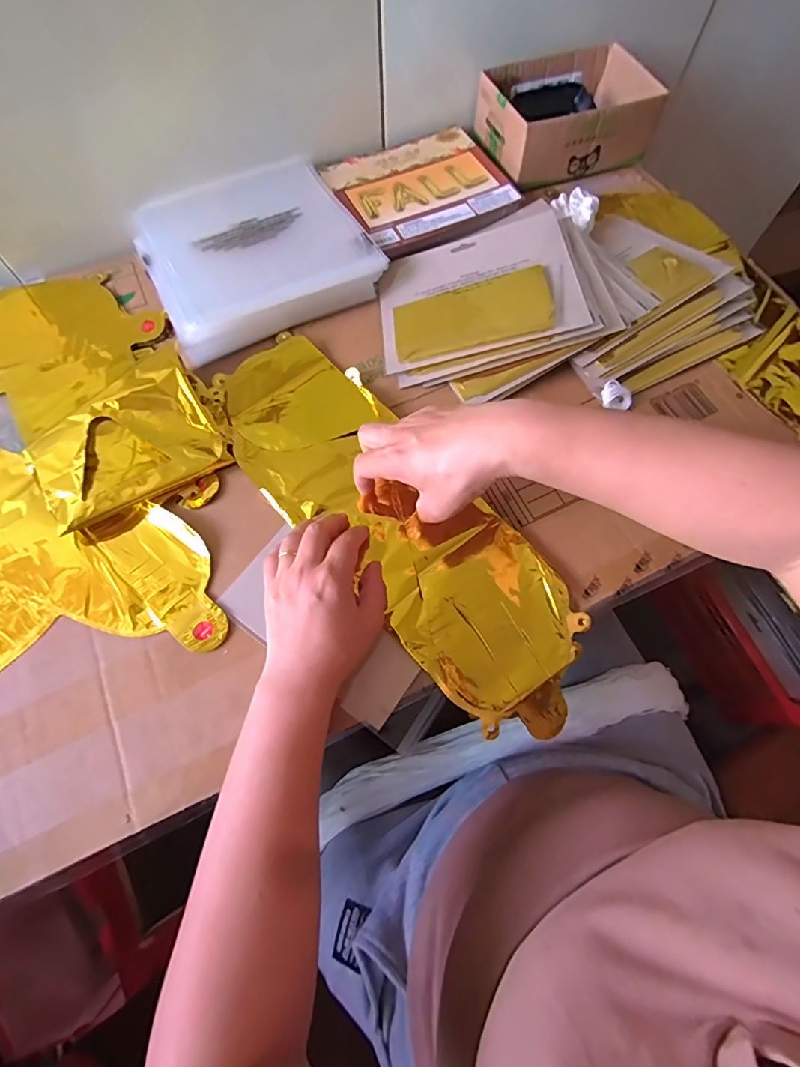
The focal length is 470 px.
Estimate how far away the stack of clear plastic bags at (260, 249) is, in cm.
52.2
